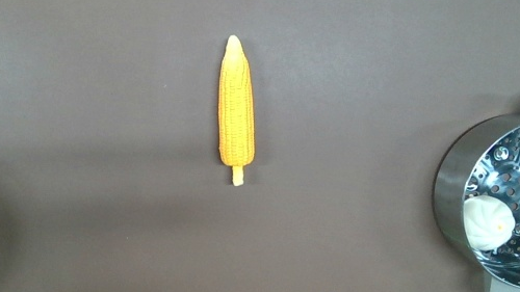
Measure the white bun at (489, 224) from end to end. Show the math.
True size ≈ 7.9 cm
Edge pixels: (483, 194), (494, 249)
Apparent size = sqrt((494 - 483)^2 + (249 - 194)^2) = 56 px
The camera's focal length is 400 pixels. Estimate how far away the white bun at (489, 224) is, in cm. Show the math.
Distance = focal length * true size / apparent size = 400 * 7.9 / 56 = 56.4 cm
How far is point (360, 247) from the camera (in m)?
0.614
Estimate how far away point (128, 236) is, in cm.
62.3
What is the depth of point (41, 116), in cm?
60.1
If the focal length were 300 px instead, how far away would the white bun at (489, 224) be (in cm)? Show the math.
Distance = focal length * true size / apparent size = 300 * 7.9 / 56 = 42.3 cm
